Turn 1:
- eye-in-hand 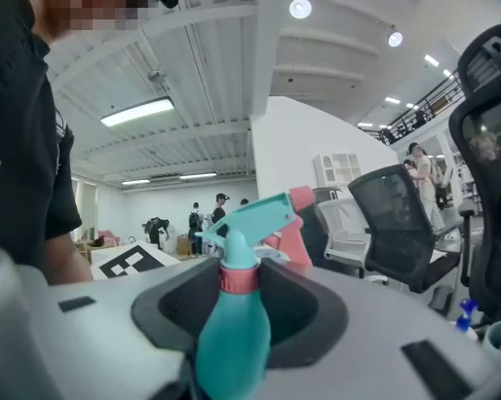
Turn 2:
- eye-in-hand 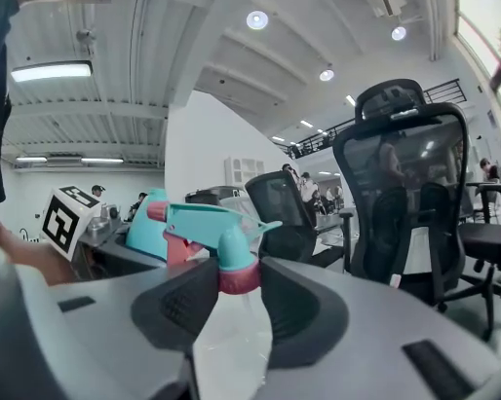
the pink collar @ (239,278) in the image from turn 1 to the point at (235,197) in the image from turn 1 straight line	4.66 metres.
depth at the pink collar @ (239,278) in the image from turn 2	0.10 metres.
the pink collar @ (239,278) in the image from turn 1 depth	0.10 metres.
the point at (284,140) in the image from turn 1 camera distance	2.58 metres.
